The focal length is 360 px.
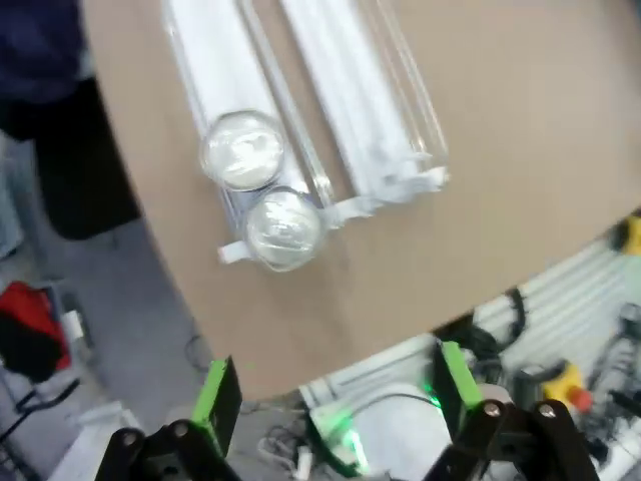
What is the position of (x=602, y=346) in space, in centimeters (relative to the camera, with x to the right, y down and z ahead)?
(61.5, 21.7, 60.6)

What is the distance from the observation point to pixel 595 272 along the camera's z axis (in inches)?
22.70

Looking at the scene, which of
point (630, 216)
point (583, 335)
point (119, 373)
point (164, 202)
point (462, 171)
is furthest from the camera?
point (119, 373)

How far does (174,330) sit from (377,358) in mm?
976

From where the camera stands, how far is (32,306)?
972 millimetres

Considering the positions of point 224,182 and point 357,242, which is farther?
point 357,242

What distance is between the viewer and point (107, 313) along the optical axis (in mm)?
1229

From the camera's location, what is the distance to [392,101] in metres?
0.352

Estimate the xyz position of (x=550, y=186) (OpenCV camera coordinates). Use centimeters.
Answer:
(28.9, -7.6, 39.3)

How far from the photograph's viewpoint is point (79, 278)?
1195 millimetres

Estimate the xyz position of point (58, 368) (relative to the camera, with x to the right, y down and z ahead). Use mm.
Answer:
(-964, 446, 1037)

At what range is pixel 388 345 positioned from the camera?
39.6 cm

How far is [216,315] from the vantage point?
14.42 inches

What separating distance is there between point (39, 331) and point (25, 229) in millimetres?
453

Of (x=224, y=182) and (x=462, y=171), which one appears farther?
(x=462, y=171)

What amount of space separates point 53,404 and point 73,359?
26.5 centimetres

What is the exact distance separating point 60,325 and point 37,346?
0.125m

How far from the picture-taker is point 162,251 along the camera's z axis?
35.0cm

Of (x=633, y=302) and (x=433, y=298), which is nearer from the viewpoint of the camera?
(x=433, y=298)

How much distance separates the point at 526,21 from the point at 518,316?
46.5 centimetres

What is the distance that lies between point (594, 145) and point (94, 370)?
171.5cm

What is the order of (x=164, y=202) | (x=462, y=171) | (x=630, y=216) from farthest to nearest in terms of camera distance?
(x=630, y=216) > (x=462, y=171) > (x=164, y=202)

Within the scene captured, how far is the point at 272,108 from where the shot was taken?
0.339 metres
